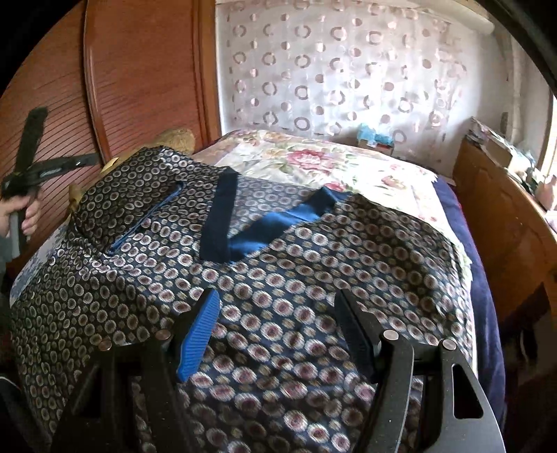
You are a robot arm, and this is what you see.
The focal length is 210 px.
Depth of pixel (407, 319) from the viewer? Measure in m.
0.170 m

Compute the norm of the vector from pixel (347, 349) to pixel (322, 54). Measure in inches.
81.6 in

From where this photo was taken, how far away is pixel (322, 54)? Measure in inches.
52.3 in

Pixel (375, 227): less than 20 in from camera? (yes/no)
yes

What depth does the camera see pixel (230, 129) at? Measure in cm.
211.7 cm

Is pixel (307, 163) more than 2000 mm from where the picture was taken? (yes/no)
no

